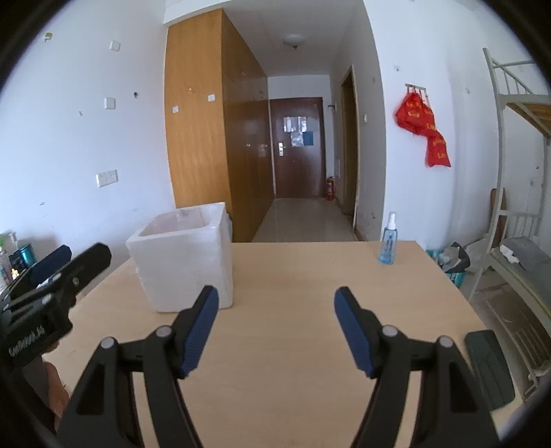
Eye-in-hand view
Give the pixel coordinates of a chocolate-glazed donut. This image doesn't seem to have a chocolate-glazed donut in it.
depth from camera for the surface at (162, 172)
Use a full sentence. The depth of the surface at (162, 172) is 1.60 m.
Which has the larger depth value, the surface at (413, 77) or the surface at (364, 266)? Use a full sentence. When the surface at (413, 77) and the surface at (364, 266) are compared by camera distance, the farther is the surface at (413, 77).
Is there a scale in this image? No
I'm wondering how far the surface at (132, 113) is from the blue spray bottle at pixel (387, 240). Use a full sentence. From the blue spray bottle at pixel (387, 240) to the surface at (132, 113) it is 1.76 m.
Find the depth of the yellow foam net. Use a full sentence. The camera can't see the yellow foam net from here.
